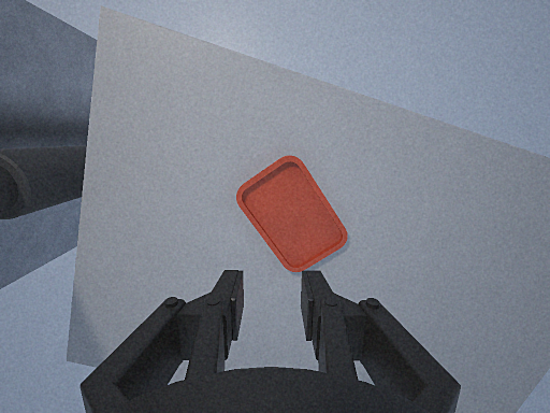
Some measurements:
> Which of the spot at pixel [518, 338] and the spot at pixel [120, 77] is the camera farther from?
The farther one is the spot at pixel [518, 338].
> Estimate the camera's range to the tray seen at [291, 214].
About 0.344 meters from the camera.
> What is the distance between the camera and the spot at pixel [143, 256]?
Maybe 0.362 meters.
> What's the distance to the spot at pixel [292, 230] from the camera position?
Looks like 0.350 meters.
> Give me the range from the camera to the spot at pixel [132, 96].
Somewhere near 0.304 meters.
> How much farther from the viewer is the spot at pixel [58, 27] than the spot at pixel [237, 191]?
Roughly 0.151 meters farther from the camera.
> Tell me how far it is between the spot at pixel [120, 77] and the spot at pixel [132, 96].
Estimated: 0.023 meters.
